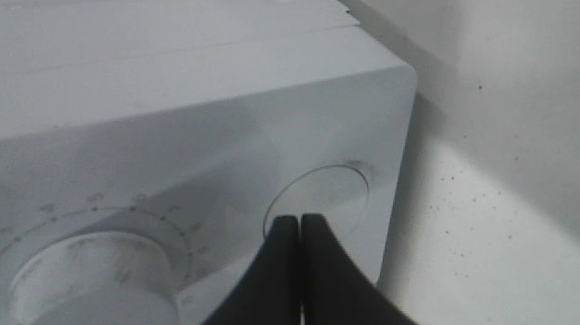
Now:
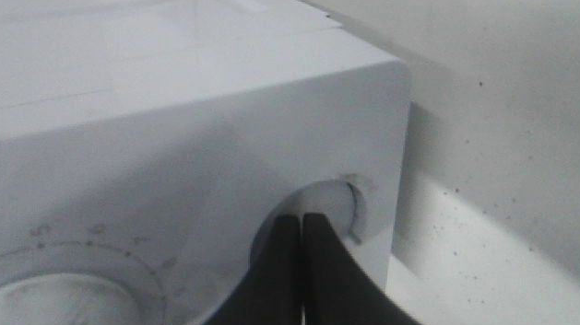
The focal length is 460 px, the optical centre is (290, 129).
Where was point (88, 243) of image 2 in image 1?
[132, 209]
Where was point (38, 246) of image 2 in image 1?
[93, 209]
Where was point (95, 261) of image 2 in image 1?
[137, 222]
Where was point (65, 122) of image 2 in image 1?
[118, 114]
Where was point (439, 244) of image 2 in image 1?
[433, 223]
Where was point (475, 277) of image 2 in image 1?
[461, 255]
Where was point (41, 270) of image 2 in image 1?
[94, 228]
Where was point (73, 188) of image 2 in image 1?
[122, 165]
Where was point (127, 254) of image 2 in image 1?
[162, 219]
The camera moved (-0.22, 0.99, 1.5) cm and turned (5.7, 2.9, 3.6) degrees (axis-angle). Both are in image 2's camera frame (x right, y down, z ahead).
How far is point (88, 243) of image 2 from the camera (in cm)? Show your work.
Match in image 1: (132, 209)
Lens distortion: small
With the camera's turn undone = (132, 209) rotated by (-5.7, -2.9, -3.6) degrees = (108, 270)
Disparity in y = 270 - 243 = 27 px
Pixels from centre = 270 - 129 = 141 px
Depth = (focal length × move down - pixels from centre × move ahead) / disparity = (460 × 0.99 - 141 × 1.5) / 27 = (455.4 - 211.5) / 27 = 243.9 / 27 = 9.0 cm
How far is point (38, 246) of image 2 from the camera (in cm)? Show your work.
Match in image 1: (93, 209)
Lens distortion: small
With the camera's turn undone = (93, 209) rotated by (-5.7, -2.9, -3.6) degrees = (67, 273)
Disparity in x = 67 - 38 = 29 px
Pixels from centre = 67 - 290 = -223 px
Depth = (focal length × move right - pixels from centre × move ahead) / disparity = (460 × (-0.22) - (-223) × 1.5) / 29 = (-101.2 - (-334.5)) / 29 = 233.3 / 29 = 8.0 cm
